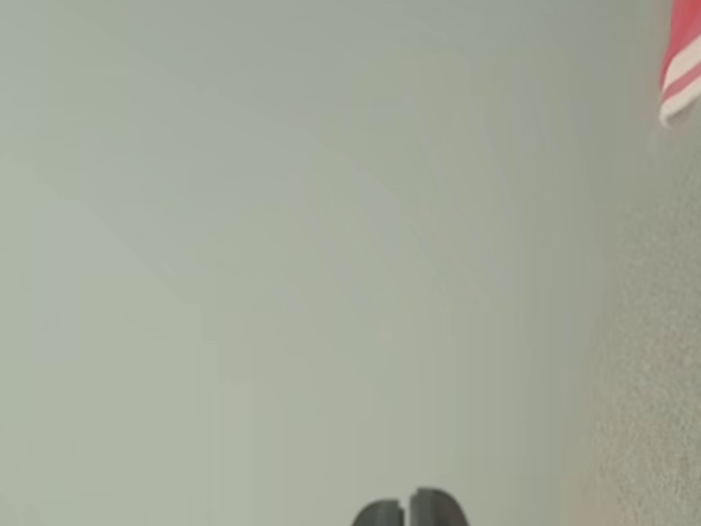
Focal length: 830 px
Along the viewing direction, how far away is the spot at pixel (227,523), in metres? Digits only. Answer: 0.781
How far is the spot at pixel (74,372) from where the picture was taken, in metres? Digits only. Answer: 0.722
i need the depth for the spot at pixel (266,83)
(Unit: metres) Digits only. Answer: 0.645
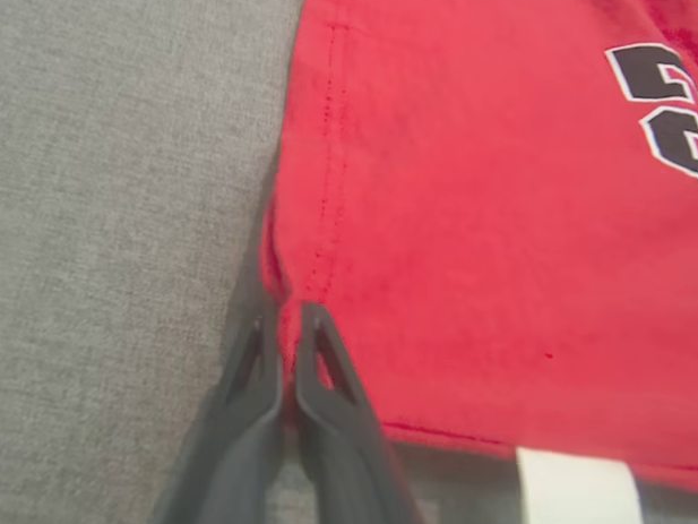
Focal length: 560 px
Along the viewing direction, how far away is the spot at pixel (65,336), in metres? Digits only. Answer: 0.113
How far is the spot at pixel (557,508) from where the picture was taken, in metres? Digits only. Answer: 0.111
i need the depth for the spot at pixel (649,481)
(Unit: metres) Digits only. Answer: 0.145
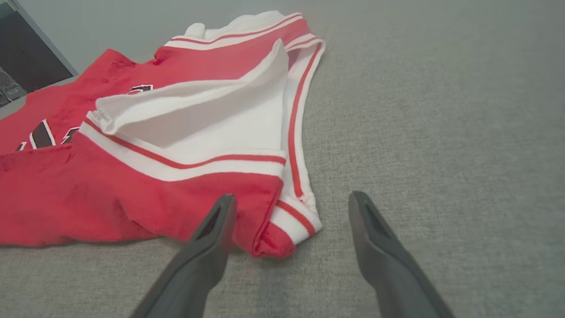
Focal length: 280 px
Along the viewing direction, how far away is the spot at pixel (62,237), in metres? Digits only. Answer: 0.161
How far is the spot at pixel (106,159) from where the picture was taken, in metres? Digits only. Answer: 0.162
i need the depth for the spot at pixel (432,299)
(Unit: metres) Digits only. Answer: 0.065
